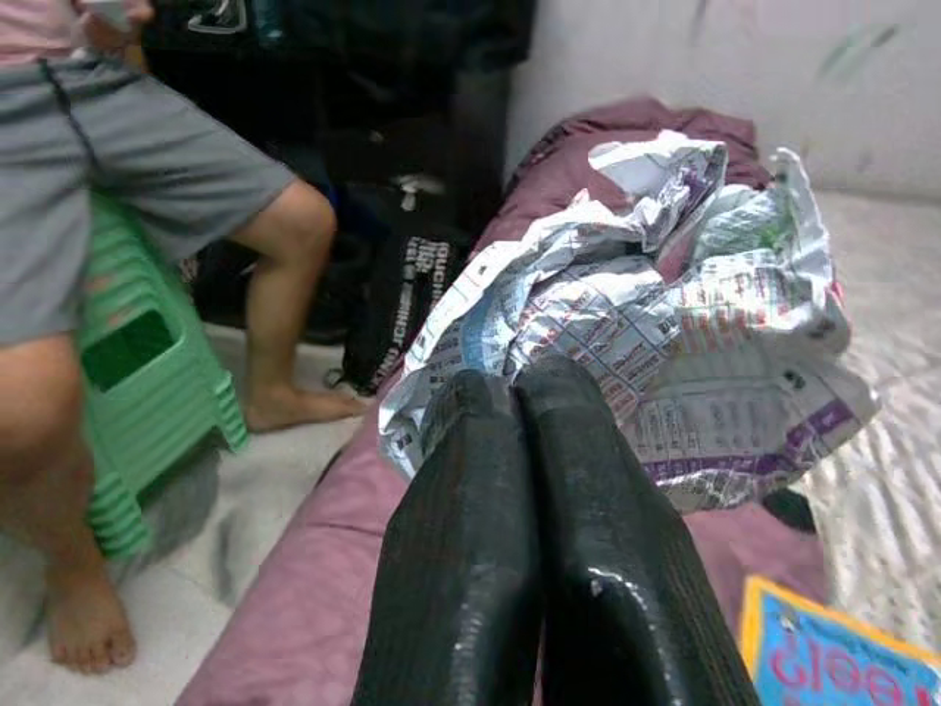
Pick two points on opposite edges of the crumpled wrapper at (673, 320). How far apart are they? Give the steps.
Real size: about 8.6 cm
Endpoints: (444, 295), (847, 339)
Size in the image = sqrt((847 - 444)^2 + (339 - 295)^2) = 405 px
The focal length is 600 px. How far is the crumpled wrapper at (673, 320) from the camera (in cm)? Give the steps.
Depth = focal length * real size / size in the image = 600 * 8.6 / 405 = 12.7 cm
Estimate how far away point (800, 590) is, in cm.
46.1
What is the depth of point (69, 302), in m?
0.642
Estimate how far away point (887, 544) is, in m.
0.520
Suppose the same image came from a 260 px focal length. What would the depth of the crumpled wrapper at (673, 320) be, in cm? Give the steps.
Depth = focal length * real size / size in the image = 260 * 8.6 / 405 = 5.5 cm
